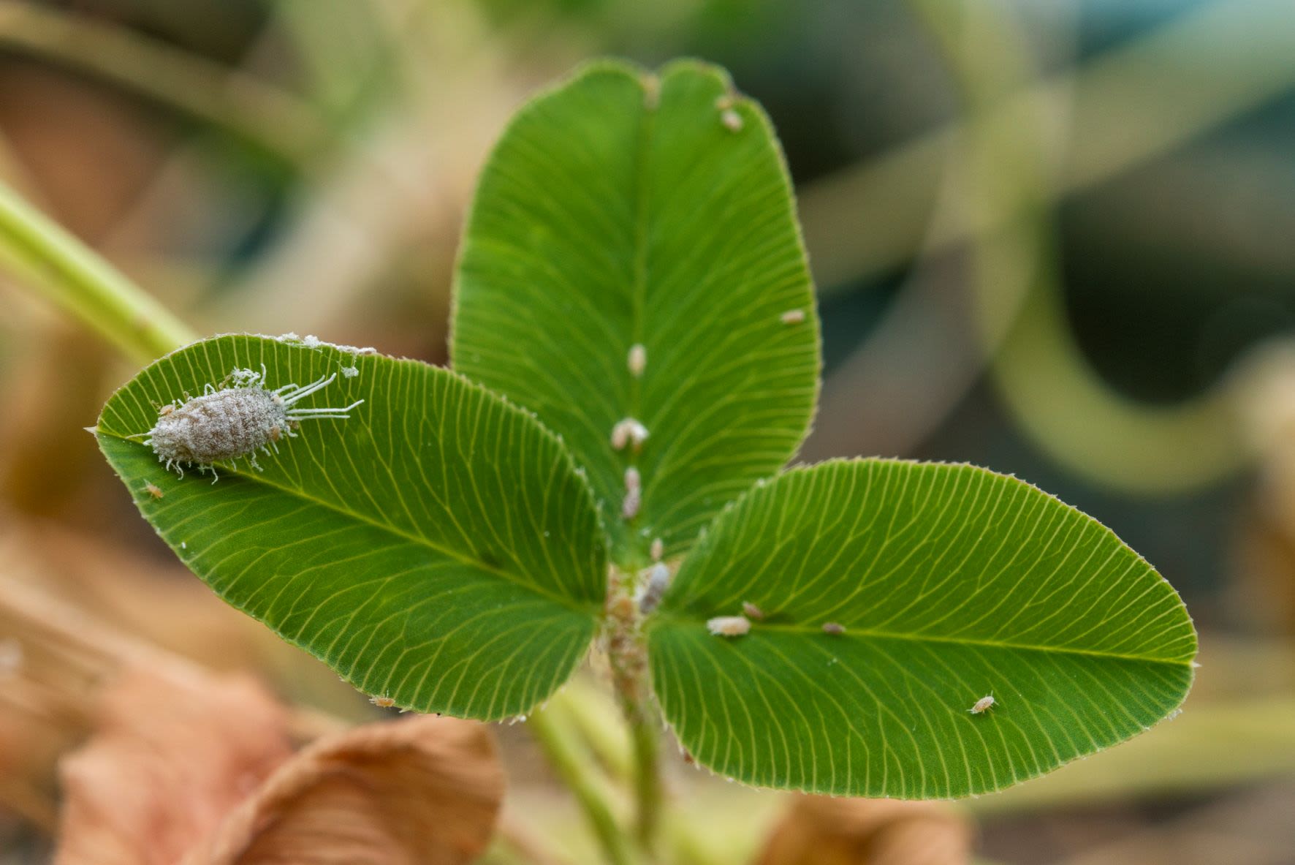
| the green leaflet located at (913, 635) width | 0.9 cm. |
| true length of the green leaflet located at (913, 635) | 1.5 cm. |
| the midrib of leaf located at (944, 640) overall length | 1.5 cm. |
